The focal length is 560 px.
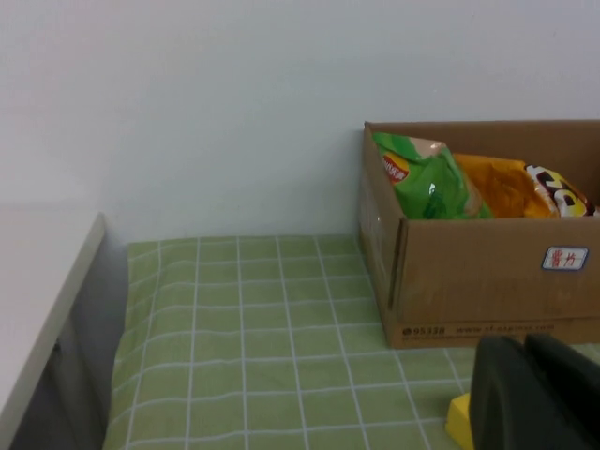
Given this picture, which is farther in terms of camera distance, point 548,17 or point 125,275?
point 125,275

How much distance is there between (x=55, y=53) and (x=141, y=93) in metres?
0.095

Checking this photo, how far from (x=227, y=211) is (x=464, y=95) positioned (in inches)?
12.55

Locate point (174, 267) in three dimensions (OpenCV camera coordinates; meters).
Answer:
(-0.145, 0.041, 0.675)

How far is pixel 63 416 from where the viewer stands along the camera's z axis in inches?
33.62

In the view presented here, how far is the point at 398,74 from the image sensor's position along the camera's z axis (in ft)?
2.092

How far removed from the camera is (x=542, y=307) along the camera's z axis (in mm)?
528

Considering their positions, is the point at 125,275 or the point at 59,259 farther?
the point at 125,275

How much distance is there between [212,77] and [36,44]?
18.7 centimetres

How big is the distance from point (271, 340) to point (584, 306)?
0.974ft

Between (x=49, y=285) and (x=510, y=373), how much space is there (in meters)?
0.576

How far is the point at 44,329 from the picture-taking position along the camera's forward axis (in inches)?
21.27

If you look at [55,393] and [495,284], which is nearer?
[495,284]

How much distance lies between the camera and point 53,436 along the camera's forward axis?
951 mm

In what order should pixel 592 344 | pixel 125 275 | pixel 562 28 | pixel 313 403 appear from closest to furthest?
pixel 313 403 → pixel 592 344 → pixel 562 28 → pixel 125 275

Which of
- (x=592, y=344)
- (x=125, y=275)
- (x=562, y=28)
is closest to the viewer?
(x=592, y=344)

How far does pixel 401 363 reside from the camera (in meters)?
0.544

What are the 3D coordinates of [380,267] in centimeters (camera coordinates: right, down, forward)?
(8.5, 3.5, 57.7)

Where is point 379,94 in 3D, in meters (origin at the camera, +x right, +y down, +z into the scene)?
(0.094, -0.159, 0.649)

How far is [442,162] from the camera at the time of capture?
0.512 meters

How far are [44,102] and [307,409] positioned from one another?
446mm

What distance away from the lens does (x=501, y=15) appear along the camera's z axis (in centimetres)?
60.8

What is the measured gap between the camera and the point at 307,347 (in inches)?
22.11
